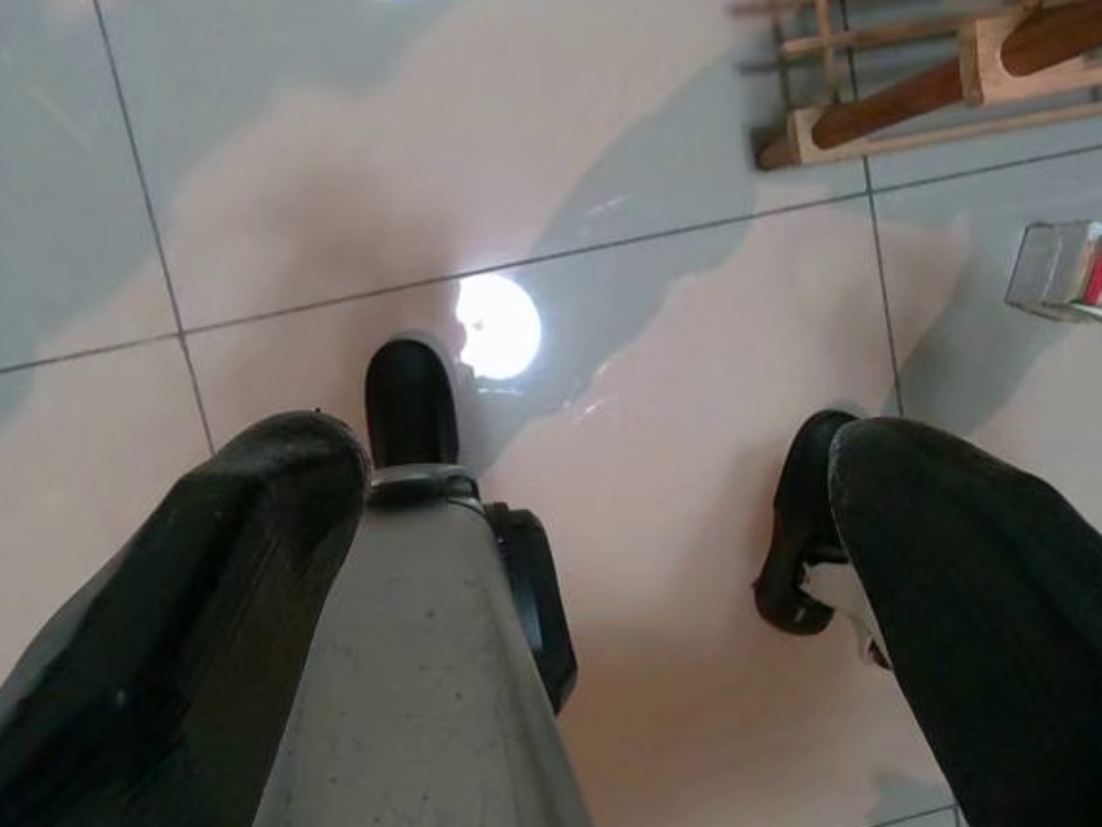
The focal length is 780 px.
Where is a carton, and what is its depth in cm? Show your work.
Pixel: (1072, 270)
Opposite edges: (1071, 317), (1080, 220)
Apparent size = √((1080 - 1071)² + (317 - 220)²) = 97 px
Real size ≈ 8.1 cm
Distance = focal length · real size / apparent size = 780 · 8.1 / 97 = 65.1 cm
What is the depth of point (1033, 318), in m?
0.697
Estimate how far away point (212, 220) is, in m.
0.627
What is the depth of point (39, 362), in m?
0.631
